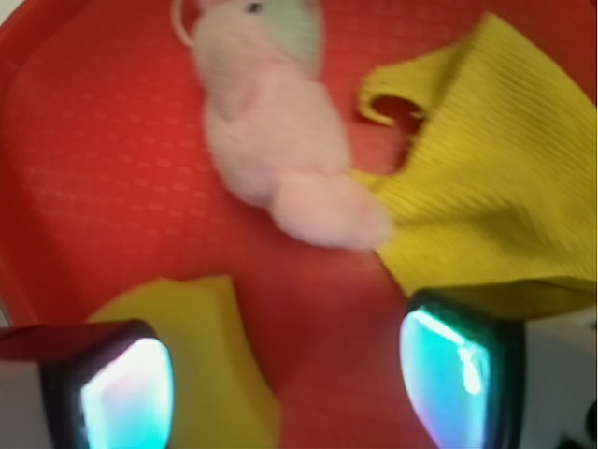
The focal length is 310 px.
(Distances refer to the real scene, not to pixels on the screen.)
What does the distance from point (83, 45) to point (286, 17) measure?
0.335 feet

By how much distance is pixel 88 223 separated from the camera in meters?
0.115

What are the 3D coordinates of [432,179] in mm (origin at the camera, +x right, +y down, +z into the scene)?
(43, -14, 87)

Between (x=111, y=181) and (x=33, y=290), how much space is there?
48 mm

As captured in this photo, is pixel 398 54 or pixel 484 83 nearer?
pixel 484 83

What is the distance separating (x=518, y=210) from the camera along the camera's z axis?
81mm

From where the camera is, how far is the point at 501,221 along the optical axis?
8.7cm

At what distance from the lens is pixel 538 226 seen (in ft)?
0.267

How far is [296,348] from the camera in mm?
103

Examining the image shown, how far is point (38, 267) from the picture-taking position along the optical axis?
111 mm

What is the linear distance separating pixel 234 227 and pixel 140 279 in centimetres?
4.0

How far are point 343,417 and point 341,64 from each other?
0.122m

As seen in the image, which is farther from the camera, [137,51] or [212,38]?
[137,51]

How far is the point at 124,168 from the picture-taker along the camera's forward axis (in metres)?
0.115

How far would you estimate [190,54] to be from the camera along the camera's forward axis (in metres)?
0.116

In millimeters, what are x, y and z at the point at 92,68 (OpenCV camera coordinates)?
(-79, -66, 120)

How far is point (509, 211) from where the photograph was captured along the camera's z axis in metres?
0.083

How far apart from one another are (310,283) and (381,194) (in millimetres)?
38

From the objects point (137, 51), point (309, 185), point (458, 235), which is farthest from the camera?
point (137, 51)

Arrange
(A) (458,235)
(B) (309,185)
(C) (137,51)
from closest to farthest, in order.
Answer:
(B) (309,185) → (A) (458,235) → (C) (137,51)

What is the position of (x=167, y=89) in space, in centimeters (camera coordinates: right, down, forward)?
(-4.5, -5.4, 11.6)

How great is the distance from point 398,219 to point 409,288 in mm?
24

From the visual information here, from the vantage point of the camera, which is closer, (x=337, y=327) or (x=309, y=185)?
(x=309, y=185)
